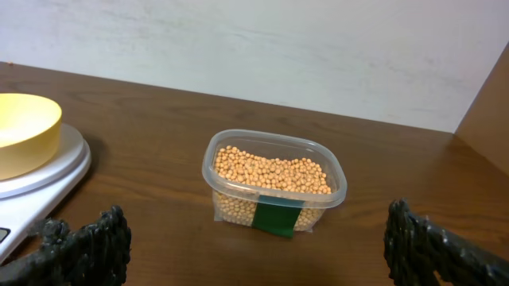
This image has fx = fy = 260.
From the wrist camera view, is the container at pixel (239, 195) on the gripper's left side?
Yes.
Estimate the camera's range to the container at pixel (239, 195). Report lengths in m.
0.252
Relative to the hand, does the bowl at pixel (30, 112) fall on the left or right?
left
my fingertips and the scale at pixel (34, 191), less than 0.2 m apart?
No.
Along the tool's pointing axis, how far past the tip is the bowl at pixel (30, 112)? Report lengths in m.
0.219
